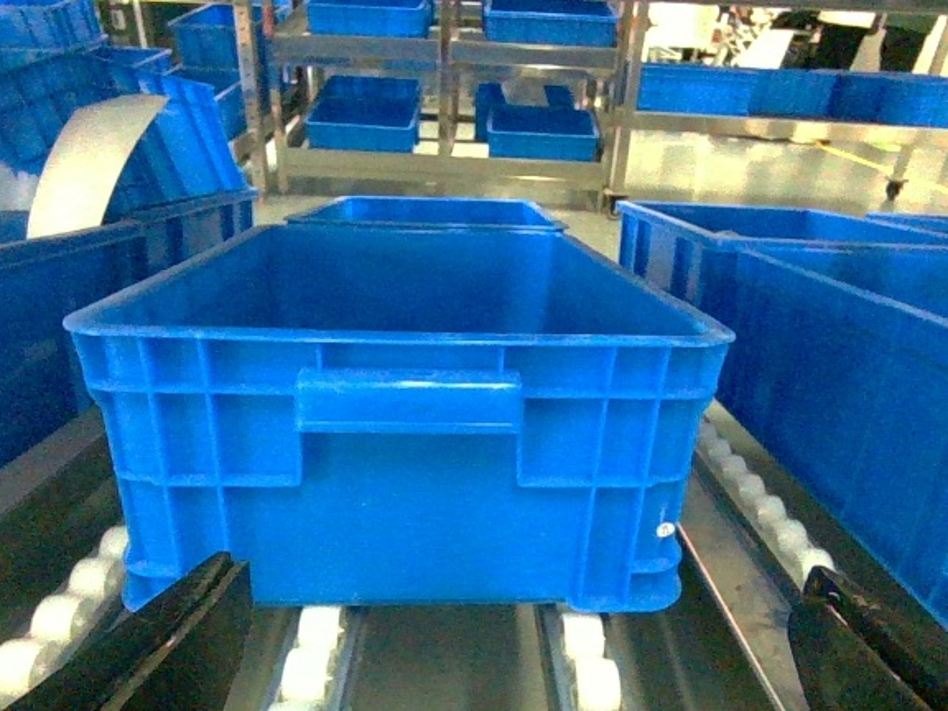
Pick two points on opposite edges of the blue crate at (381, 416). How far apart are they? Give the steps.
Physical size: about 29.0 cm
Opposite edges: (104, 415), (698, 418)
Size in the image = sqrt((698 - 104)^2 + (418 - 415)^2) = 594 px
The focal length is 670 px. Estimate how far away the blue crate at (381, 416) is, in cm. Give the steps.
Depth = focal length * physical size / size in the image = 670 * 29.0 / 594 = 32.7 cm
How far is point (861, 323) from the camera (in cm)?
45.7
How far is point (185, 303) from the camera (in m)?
0.435
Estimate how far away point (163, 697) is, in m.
0.079
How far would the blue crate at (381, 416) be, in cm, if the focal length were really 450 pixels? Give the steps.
Depth = focal length * physical size / size in the image = 450 * 29.0 / 594 = 22.0 cm
